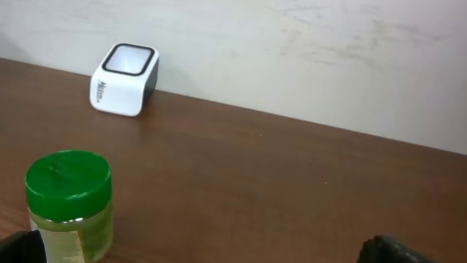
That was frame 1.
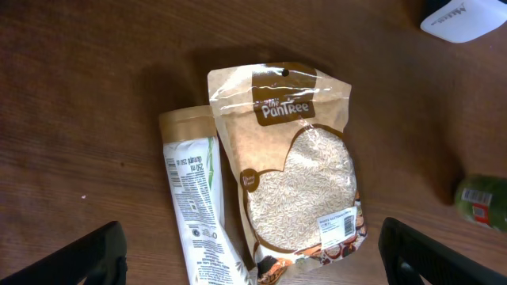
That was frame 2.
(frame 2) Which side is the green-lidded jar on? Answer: right
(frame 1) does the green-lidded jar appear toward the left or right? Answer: left
